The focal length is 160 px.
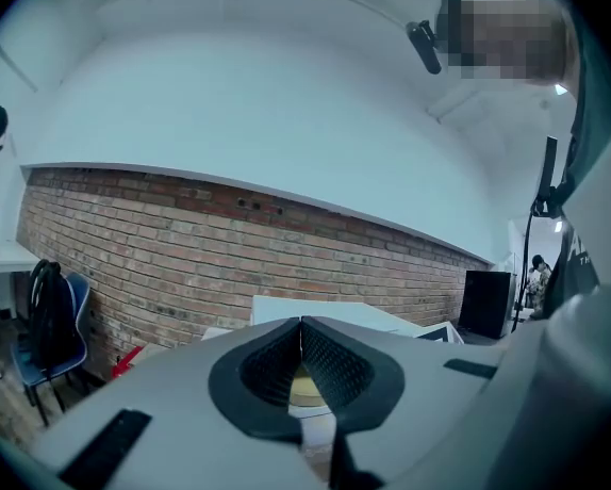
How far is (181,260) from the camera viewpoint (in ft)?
2.135

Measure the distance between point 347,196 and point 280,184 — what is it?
341 mm

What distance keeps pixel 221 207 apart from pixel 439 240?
58.73 inches

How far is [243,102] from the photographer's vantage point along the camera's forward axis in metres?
0.639

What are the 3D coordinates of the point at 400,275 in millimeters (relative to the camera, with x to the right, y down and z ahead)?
(681, 218, 1057)

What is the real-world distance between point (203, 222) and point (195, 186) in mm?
194

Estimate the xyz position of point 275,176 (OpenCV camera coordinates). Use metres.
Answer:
(-0.133, -0.307, 0.674)

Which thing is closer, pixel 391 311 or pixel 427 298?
pixel 391 311

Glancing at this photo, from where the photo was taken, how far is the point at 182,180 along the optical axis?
0.665 metres

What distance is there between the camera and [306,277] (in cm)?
83.8

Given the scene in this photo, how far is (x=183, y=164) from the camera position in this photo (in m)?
0.547

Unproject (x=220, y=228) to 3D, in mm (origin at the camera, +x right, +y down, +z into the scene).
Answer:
(-410, -80, 720)

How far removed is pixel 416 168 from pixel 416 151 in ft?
0.601

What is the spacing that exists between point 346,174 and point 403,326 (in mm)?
726

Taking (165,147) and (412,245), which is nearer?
(165,147)

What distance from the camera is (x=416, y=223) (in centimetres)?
95.1

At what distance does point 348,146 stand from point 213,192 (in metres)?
0.774

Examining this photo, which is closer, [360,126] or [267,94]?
[267,94]

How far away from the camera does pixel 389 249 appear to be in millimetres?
1031

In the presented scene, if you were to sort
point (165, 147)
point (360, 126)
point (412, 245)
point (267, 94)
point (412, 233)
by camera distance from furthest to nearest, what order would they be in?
point (412, 245) > point (412, 233) > point (360, 126) > point (267, 94) > point (165, 147)

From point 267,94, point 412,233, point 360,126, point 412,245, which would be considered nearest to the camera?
point 267,94

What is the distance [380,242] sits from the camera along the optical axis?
1.010 metres

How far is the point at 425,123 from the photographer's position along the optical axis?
1166 mm
